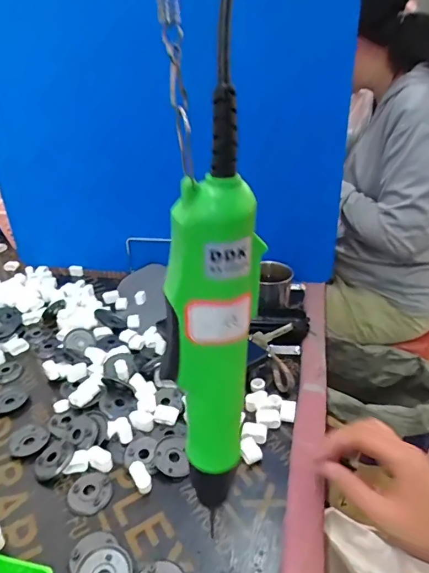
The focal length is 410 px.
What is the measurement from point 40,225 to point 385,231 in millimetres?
707

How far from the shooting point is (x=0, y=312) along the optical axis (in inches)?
24.75

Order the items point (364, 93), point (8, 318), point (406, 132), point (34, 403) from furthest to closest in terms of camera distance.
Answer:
point (364, 93), point (406, 132), point (8, 318), point (34, 403)

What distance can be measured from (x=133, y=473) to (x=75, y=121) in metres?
0.514

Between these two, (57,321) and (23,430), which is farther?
(57,321)

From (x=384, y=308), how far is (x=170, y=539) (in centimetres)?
81.6

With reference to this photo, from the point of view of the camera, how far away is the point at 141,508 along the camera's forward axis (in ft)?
1.222

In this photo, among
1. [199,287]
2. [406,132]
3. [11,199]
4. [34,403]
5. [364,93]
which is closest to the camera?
[199,287]

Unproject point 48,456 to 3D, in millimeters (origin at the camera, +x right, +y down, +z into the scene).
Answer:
(-166, 169, 411)

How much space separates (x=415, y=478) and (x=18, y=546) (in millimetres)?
331

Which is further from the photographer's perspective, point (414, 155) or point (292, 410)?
point (414, 155)

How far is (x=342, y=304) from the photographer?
105.1 centimetres

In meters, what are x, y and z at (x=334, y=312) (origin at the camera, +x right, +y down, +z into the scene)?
(0.309, 0.067, 1.054)

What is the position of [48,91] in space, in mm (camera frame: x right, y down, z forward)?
(-248, -290, 614)

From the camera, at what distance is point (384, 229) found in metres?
0.883

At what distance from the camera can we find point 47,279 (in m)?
0.752

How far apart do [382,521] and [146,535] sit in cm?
19.3

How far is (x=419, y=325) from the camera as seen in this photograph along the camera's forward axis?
1048 mm

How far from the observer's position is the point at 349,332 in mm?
1015

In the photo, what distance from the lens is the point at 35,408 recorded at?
48.0cm

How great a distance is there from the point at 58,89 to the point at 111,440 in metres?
0.497

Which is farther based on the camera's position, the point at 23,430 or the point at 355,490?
the point at 23,430

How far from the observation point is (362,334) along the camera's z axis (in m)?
1.014
